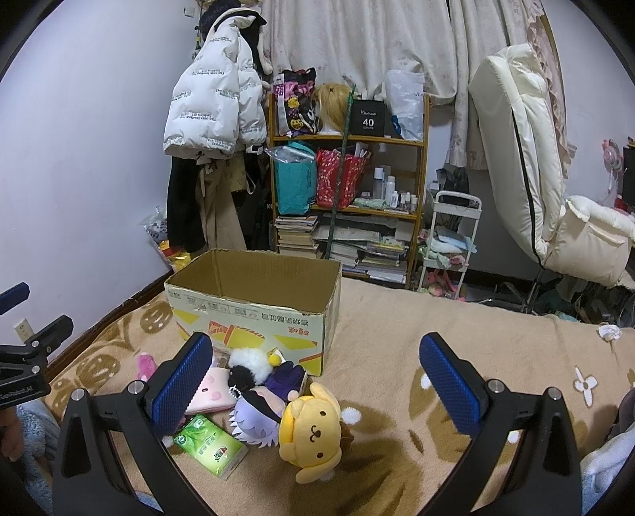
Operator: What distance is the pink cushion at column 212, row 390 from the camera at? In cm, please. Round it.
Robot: Maybe 24 cm.
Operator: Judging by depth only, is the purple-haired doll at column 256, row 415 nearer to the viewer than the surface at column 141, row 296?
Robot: yes
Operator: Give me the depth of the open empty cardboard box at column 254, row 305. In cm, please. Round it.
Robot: Approximately 28 cm.
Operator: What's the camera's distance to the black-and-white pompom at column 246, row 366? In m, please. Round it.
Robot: It's 0.27 m away.
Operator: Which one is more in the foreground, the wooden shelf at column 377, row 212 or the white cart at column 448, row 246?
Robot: Pretty sure it's the white cart.
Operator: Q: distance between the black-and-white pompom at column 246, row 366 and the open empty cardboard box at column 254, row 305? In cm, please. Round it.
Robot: Approximately 8 cm.
